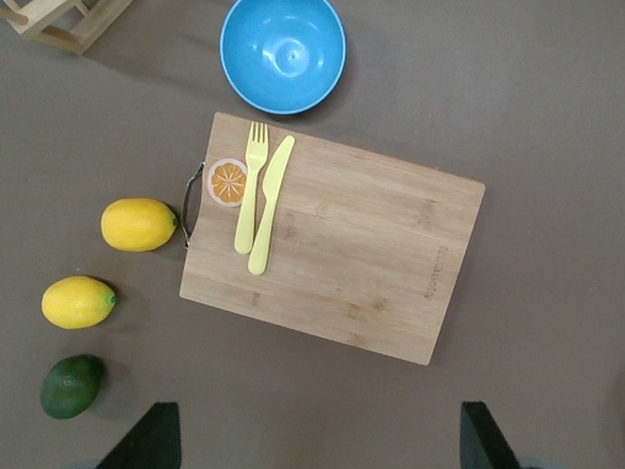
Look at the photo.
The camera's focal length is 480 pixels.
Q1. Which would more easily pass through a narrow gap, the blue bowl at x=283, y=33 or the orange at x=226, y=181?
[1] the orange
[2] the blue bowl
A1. [1] the orange

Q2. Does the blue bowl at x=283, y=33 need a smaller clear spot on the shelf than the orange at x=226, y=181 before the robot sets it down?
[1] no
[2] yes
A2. [1] no

